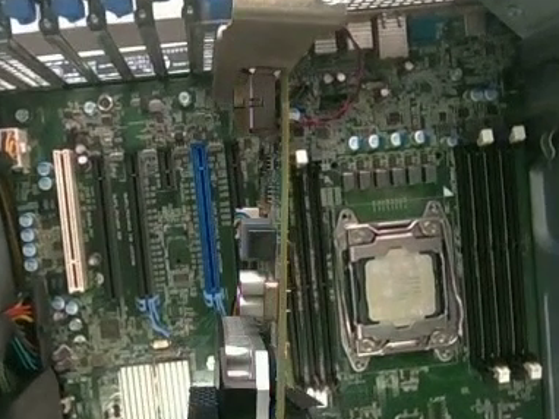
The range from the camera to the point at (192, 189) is 355 mm.
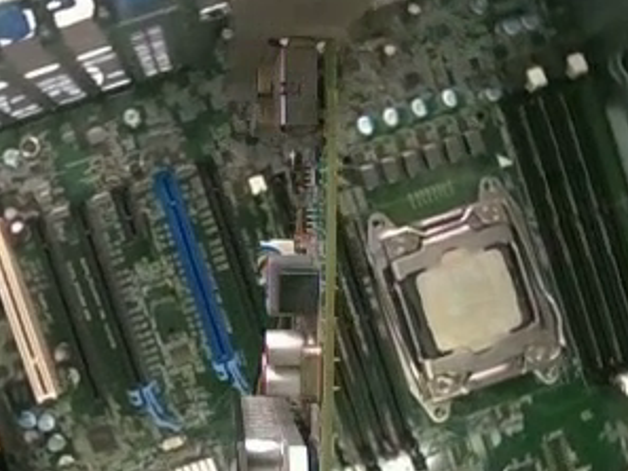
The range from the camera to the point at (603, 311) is 405 mm.
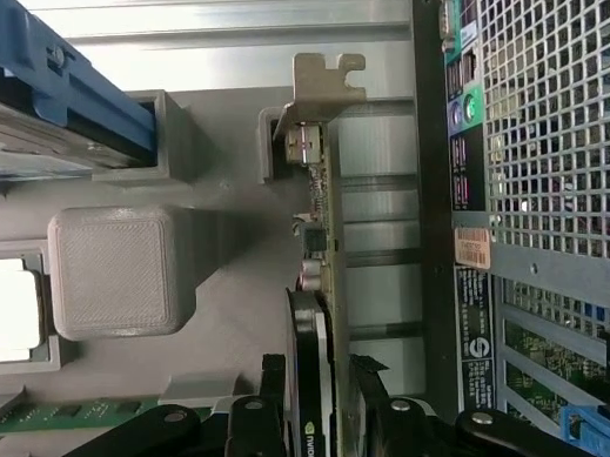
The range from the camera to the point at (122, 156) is 171 mm.
